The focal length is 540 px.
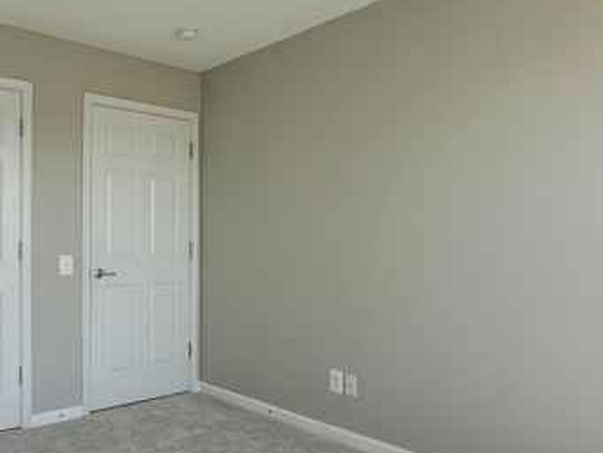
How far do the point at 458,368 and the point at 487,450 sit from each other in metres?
0.37

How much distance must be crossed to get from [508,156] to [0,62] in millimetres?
2774

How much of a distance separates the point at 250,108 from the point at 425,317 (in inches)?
72.4

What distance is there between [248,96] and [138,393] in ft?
7.32

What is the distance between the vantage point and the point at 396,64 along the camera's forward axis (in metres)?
2.99

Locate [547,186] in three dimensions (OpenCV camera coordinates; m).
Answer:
(1.00, -0.16, 2.50)

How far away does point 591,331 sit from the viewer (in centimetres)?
239

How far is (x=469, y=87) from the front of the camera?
274 centimetres

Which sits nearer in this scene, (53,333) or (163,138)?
(53,333)

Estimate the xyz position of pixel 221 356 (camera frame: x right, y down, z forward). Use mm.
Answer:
(-595, 959, 3883)

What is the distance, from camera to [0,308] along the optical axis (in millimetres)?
2917

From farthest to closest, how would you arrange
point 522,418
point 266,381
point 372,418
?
point 266,381, point 372,418, point 522,418

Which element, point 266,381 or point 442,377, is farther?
point 266,381

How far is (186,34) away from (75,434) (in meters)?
2.54

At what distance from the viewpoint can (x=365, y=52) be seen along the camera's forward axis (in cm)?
313

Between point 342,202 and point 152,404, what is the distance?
192 centimetres

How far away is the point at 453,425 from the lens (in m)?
2.74

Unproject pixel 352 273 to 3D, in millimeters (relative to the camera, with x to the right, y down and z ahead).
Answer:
(268, 269, 3139)

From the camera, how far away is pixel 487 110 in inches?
106

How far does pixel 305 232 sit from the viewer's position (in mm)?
3377

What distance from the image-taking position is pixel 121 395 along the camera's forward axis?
3.53m

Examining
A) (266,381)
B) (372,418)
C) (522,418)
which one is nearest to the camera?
(522,418)

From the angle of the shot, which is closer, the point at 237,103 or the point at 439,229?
the point at 439,229
